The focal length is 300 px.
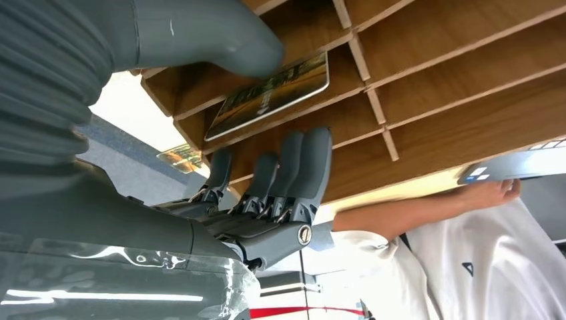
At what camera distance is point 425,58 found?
0.138m

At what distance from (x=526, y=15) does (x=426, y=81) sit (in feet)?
0.156

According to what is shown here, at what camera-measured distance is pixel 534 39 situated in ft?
0.466

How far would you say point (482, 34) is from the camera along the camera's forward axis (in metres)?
0.129

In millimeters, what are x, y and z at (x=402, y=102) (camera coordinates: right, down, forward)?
(65, -31, 162)

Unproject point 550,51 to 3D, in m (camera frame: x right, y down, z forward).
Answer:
(0.124, -0.050, 0.137)

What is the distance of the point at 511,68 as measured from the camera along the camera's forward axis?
0.142 m

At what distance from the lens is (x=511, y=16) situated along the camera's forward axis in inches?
5.00

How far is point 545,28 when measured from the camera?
0.463 feet

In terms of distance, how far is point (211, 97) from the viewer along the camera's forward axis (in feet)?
0.528

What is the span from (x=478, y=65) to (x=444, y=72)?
1.5cm

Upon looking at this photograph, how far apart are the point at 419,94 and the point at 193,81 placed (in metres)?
0.128

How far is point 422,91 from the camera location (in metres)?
0.159

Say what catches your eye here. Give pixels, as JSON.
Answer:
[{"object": "card", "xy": [270, 95]}]
